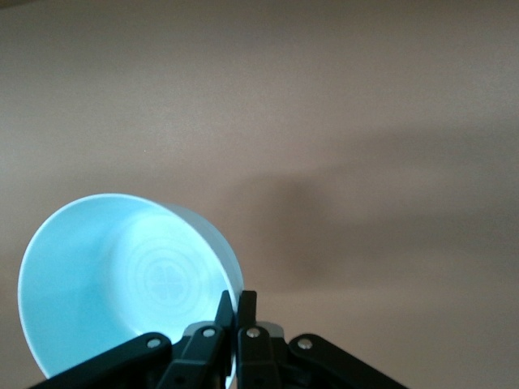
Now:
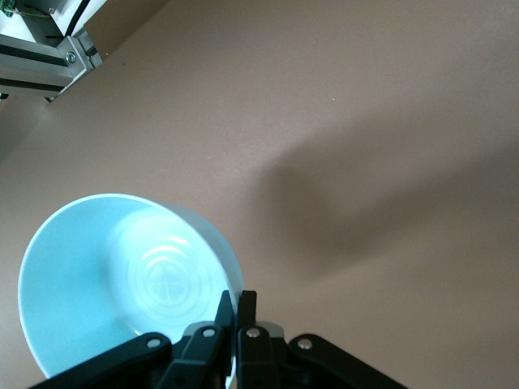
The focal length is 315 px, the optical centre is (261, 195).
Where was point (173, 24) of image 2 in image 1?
[32, 25]
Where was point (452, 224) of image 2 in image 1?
hidden
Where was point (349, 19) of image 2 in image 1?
[172, 98]
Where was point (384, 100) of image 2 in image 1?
[179, 171]
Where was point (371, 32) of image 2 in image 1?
[184, 117]
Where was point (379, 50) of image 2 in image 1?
[186, 133]
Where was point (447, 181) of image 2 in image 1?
hidden
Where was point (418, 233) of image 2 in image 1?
hidden
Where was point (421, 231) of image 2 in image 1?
hidden
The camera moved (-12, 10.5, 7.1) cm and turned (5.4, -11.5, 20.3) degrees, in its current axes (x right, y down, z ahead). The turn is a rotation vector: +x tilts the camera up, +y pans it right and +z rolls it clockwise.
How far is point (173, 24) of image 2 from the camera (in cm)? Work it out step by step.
In image 1: (32, 25)
Lens distortion: small
Corrected for the turn = (32, 25) rotated by (-5.4, 11.5, -20.3) degrees = (90, 144)
Parallax in y = 144 - 24 = 120 px
Pixels from centre = 144 - 195 = -51 px
Depth = (focal length * move down - pixels from centre * move ahead) / parallax = (315 * 10.5 - (-51) * 7.1) / 120 = (3307.5 - (-362.1)) / 120 = 3669.6 / 120 = 30.6 cm
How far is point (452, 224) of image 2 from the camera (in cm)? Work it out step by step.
In image 1: hidden, so can't triangulate
Depth ~ 26.2 cm
